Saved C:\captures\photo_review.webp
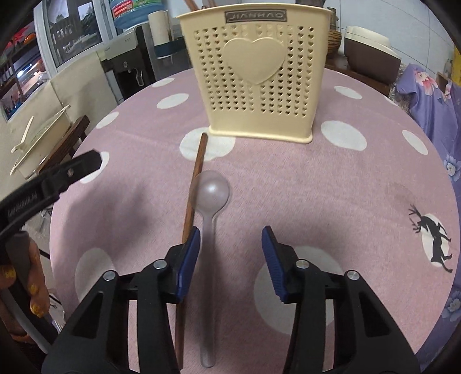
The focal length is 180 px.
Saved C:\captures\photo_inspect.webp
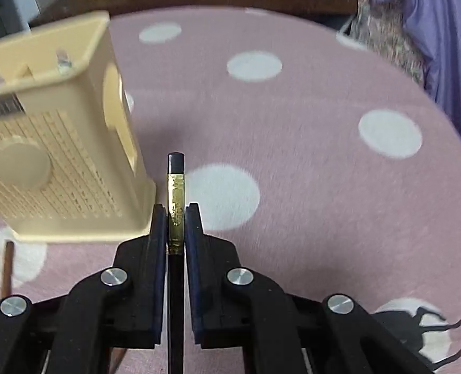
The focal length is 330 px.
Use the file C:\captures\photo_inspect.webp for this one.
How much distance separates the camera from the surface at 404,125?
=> Around 30.5cm
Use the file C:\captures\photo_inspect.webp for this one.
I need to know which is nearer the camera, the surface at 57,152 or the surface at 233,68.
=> The surface at 57,152
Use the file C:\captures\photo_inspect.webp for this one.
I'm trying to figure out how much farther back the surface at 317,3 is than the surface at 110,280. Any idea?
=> Around 47.3cm
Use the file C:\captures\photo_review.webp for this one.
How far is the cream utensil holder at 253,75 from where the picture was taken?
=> Around 14.6cm
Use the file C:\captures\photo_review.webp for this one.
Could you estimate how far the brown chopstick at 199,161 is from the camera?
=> Around 18.8cm
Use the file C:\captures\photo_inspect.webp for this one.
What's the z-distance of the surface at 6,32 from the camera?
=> Around 72.4cm
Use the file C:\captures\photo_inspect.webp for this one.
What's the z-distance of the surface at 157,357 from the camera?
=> Around 19.2cm
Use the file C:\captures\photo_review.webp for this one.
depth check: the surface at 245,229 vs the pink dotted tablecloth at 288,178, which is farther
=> The pink dotted tablecloth at 288,178
